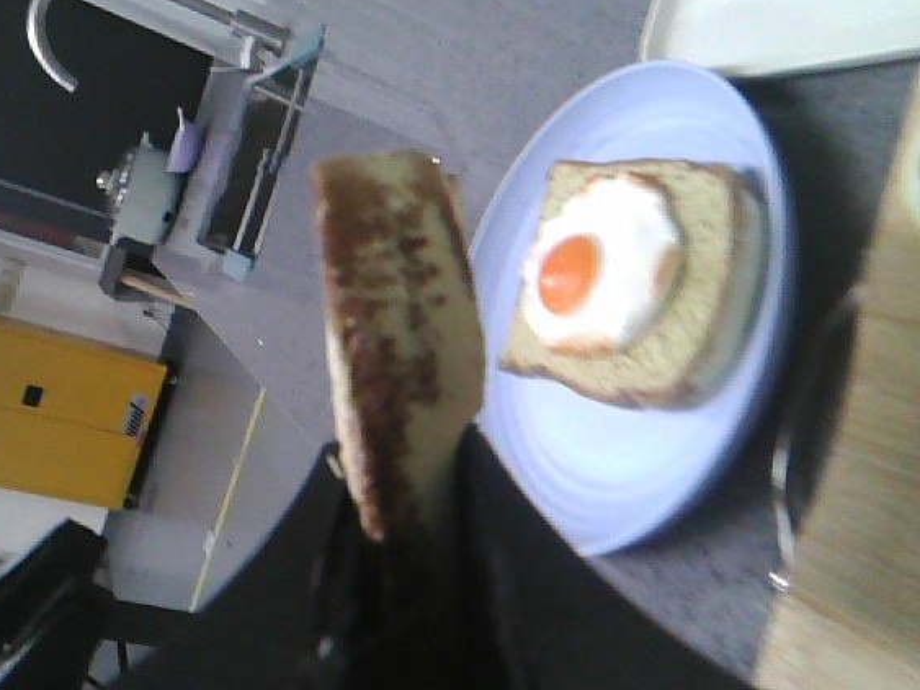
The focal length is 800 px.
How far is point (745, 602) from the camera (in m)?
0.280
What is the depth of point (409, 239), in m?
0.098
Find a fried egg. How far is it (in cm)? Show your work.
Pixel: (602, 264)
Edges: (564, 351), (642, 176)
Span in pixels = √((642 − 564)² + (351 − 176)²) = 192 px
Physical span ≈ 8.3 cm
Distance from the camera = focal length × physical span / span in pixels = 800 × 8.3 / 192 = 34.6 cm
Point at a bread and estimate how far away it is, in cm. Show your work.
Pixel: (402, 326)
Edges: (390, 153), (419, 533)
Span in pixels = √((419 − 390)² + (533 − 153)²) = 381 px
Physical span ≈ 4.6 cm
Distance from the camera = focal length × physical span / span in pixels = 800 × 4.6 / 381 = 9.7 cm
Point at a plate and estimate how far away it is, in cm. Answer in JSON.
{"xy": [605, 470], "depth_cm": 35.5}
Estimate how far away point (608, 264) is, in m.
0.343
